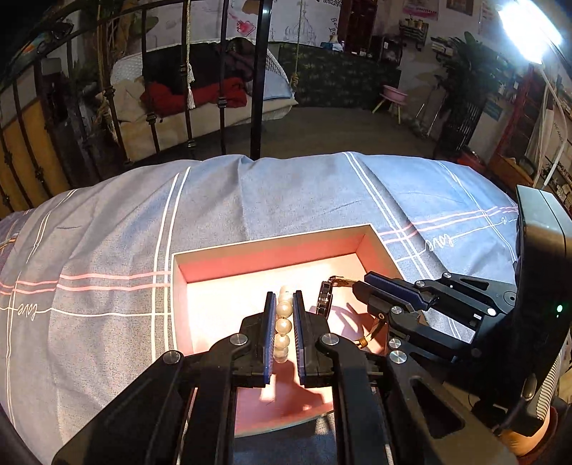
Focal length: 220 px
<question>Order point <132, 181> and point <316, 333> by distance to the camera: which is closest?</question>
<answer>point <316, 333></answer>
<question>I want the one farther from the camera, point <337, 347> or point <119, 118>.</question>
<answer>point <119, 118></answer>
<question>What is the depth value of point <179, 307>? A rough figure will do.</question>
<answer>16 cm</answer>
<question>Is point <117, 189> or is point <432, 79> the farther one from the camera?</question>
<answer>point <432, 79></answer>
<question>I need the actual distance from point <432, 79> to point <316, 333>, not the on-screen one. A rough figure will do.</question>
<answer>324 cm</answer>
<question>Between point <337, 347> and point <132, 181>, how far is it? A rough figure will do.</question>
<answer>35 cm</answer>
